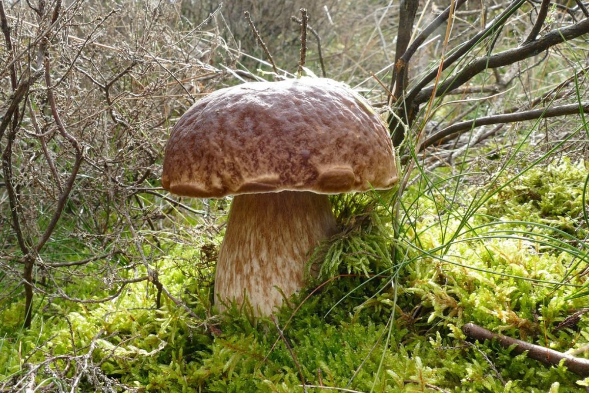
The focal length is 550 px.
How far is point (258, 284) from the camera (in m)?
0.39
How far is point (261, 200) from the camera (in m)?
0.39
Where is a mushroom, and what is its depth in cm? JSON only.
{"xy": [277, 174], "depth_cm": 32.3}
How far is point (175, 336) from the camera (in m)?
0.39
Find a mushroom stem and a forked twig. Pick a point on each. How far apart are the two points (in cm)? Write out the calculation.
Mushroom stem: at (270, 246), depth ≈ 38.5 cm
Forked twig: at (261, 42), depth ≈ 46.6 cm
Offset in the image plane ≈ 16.5 cm
Depth offset = 46.6 - 38.5 = 8.1 cm
Total distance = √(offset in the image plane² + depth offset²) = √(16.5² + 8.1²) = 18.4 cm
